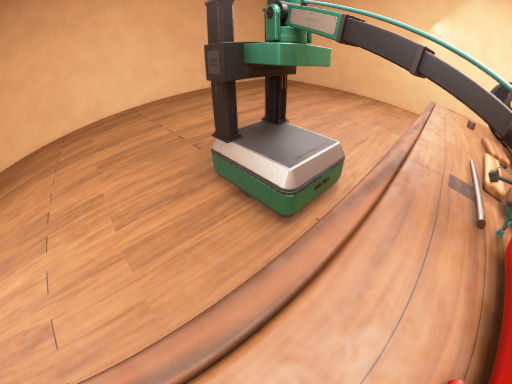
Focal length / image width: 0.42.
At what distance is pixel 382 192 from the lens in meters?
0.401

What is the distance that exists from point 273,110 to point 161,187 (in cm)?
76.8

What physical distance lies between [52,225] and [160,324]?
98.3 centimetres

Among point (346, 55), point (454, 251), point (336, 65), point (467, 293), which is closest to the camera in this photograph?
point (467, 293)

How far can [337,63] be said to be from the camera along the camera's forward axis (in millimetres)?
3450

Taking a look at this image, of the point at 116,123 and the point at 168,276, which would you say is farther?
the point at 116,123

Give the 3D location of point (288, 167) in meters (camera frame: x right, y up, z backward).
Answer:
(0.122, 0.092, -0.797)

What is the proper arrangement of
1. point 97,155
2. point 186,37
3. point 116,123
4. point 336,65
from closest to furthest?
point 97,155 < point 116,123 < point 186,37 < point 336,65

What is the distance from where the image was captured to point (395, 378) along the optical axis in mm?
133

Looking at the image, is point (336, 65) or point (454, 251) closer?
point (454, 251)

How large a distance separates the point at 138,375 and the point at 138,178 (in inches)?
50.13

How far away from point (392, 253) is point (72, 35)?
154.91 inches

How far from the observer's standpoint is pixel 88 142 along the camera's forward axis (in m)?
1.870

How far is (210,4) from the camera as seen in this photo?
0.641 meters

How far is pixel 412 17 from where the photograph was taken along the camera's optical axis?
6.410ft

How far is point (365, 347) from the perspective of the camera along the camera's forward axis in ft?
0.565

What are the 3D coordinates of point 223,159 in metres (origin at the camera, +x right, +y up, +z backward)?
(-0.158, 0.158, -1.031)

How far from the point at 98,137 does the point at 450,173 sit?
9.453ft

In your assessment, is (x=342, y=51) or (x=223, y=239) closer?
(x=223, y=239)

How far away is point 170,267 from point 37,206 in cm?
132.0

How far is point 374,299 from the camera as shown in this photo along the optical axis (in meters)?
0.219

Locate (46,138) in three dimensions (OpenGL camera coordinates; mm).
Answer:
(-3190, 814, -2091)

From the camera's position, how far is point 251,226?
35.51 inches
